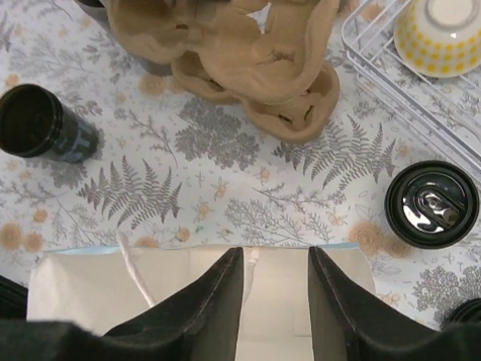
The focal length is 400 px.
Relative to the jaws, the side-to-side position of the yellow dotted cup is 189 mm right.
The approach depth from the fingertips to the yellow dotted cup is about 354 mm.
